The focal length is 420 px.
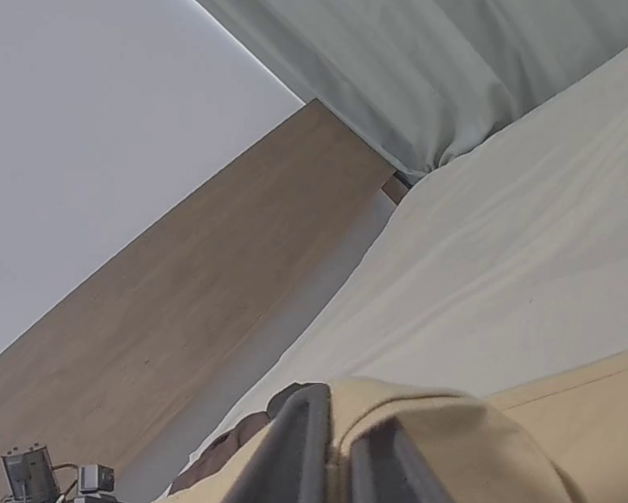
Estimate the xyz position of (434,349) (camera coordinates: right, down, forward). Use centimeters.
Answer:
(15.4, 12.9, 53.4)

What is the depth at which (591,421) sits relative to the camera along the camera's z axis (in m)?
0.262

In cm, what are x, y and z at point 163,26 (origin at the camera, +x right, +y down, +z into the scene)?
(-56.7, -80.3, 135.0)

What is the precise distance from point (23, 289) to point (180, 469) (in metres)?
0.599

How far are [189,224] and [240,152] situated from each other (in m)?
0.328

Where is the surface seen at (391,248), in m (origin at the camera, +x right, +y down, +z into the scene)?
(0.195, -0.004, 1.056)

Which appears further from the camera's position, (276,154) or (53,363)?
(276,154)

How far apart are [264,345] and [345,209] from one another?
49.2cm

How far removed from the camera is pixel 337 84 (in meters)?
1.345

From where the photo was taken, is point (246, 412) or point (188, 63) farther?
point (188, 63)

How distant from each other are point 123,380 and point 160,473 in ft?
0.776

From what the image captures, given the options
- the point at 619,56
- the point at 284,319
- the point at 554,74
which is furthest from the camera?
the point at 284,319

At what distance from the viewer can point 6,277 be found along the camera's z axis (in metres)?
0.978

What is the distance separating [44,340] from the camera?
939mm

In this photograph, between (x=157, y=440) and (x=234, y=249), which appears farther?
(x=234, y=249)

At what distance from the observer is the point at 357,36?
115.8 cm

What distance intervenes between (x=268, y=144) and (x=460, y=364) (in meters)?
1.024

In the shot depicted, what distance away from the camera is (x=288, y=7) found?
1.215 metres

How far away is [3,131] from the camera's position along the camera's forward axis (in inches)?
41.67

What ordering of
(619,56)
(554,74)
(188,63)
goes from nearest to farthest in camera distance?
(619,56)
(554,74)
(188,63)

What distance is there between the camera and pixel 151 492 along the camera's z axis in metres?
0.922

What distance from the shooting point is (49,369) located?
3.030ft

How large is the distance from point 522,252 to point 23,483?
0.672 metres
